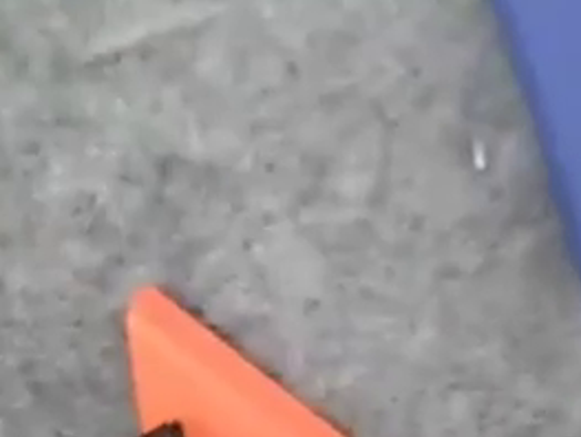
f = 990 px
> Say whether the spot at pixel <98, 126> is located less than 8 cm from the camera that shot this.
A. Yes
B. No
B
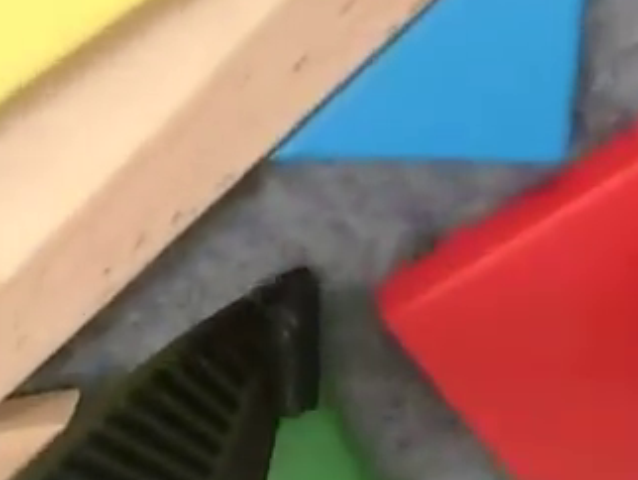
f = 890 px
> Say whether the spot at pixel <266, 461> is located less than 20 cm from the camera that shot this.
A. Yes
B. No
A
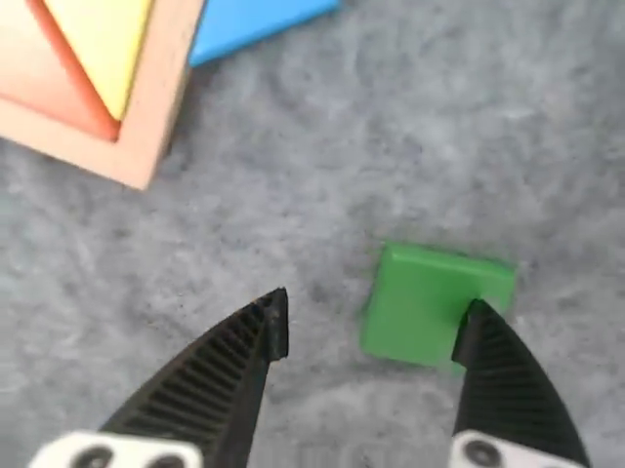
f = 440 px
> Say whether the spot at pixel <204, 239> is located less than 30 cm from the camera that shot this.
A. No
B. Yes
B
